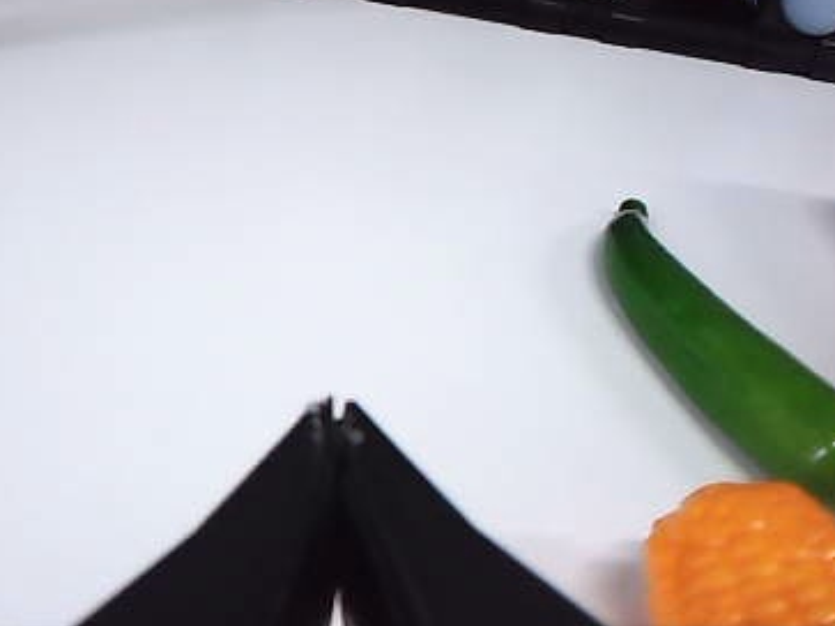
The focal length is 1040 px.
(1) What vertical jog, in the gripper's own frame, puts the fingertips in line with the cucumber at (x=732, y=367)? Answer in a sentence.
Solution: The up/down offset of the cucumber at (x=732, y=367) from the tool axis, in the gripper frame, is 8.0 cm down.
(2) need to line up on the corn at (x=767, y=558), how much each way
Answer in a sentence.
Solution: Move 8.9 cm to the right and 6.8 cm down to align with the corn at (x=767, y=558).
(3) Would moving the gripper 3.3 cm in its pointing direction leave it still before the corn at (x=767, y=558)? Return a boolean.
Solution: true
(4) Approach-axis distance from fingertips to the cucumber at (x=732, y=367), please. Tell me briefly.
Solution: 16.9 cm forward.
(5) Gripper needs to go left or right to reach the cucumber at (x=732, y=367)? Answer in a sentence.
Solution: I'd say right.
